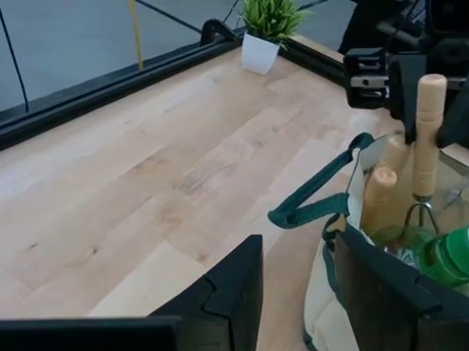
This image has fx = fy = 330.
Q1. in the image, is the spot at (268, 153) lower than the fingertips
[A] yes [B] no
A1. B

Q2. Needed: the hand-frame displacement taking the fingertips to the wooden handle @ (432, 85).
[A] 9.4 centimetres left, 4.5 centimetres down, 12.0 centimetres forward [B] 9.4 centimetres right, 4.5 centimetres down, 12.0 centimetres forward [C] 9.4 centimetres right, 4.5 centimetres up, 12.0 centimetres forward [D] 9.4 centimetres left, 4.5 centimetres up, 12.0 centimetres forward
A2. C

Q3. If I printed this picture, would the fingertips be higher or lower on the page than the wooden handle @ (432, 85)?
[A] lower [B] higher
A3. A

